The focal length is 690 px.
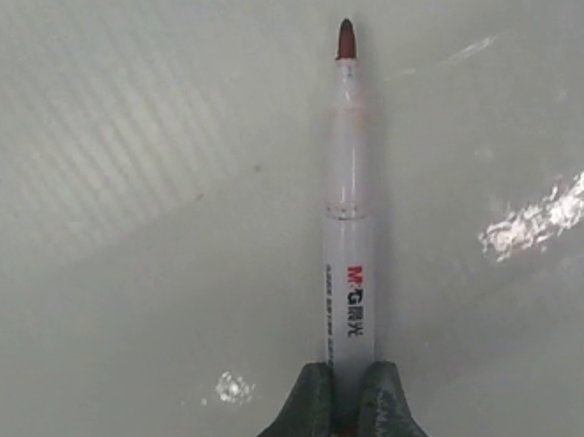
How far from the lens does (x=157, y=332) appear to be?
0.503 feet

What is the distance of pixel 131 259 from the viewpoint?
0.15m

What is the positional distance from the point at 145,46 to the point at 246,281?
1.97 inches

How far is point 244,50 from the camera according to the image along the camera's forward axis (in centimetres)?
13.4

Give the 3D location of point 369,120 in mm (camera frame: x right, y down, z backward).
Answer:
(15, -19, -136)

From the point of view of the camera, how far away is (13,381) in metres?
0.16

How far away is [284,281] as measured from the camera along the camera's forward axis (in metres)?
0.15

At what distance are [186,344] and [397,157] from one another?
62 mm

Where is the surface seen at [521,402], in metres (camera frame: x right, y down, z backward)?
(0.053, 0.043, -0.151)

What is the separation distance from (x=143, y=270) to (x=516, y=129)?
8.2cm

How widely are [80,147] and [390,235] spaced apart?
0.06m

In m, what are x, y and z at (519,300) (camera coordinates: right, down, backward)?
(0.049, 0.018, -0.144)

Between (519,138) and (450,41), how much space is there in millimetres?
24

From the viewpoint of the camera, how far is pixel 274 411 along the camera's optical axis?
0.514 ft

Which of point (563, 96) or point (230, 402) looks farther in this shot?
point (230, 402)

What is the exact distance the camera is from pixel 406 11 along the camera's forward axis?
129mm

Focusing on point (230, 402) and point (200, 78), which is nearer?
point (200, 78)

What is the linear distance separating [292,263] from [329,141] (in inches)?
1.13

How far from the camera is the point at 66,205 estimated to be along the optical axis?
14.6cm

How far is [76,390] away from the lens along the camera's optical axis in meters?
0.16
